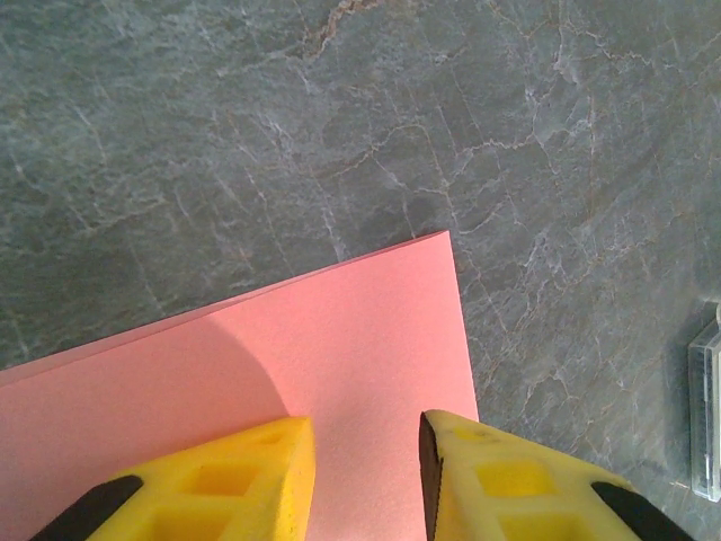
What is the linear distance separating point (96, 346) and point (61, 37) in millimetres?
47

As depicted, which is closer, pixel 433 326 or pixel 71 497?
pixel 71 497

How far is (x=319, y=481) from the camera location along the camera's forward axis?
0.316 ft

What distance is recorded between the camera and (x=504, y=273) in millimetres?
129

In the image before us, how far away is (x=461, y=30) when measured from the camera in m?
0.111

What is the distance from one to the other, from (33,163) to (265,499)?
0.059 m

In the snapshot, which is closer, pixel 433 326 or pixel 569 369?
pixel 433 326

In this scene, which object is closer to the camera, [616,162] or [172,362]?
[172,362]

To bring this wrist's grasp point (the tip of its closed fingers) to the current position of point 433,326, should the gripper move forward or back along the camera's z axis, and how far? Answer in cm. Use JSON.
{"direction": "forward", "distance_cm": 2.0}

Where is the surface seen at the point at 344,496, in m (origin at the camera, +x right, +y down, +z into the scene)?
(-0.003, 0.051, 0.101)

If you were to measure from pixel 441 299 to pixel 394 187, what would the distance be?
0.031 m

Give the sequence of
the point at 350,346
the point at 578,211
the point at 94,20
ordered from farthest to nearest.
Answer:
the point at 578,211 > the point at 350,346 > the point at 94,20

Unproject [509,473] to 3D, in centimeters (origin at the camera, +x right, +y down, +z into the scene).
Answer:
(2.5, 3.2, 7.0)

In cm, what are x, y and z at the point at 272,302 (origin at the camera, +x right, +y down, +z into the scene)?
(-1.6, 0.6, 8.7)

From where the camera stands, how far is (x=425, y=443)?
0.084 m

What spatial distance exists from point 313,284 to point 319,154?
0.027 m

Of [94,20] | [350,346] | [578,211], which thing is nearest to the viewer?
[94,20]

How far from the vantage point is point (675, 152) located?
18.8 cm

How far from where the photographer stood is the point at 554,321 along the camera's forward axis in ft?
0.481

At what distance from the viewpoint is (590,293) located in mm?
158

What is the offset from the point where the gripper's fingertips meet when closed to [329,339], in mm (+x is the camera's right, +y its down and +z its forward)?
(-7, -20, 2)

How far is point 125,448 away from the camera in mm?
74

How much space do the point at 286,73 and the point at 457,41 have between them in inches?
1.98

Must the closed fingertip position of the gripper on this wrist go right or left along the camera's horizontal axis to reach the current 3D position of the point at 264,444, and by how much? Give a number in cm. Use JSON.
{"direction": "left", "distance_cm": 1.7}

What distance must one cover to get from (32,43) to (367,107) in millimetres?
60

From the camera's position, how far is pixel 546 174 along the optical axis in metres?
0.137

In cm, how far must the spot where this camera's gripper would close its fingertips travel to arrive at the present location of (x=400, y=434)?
1.9
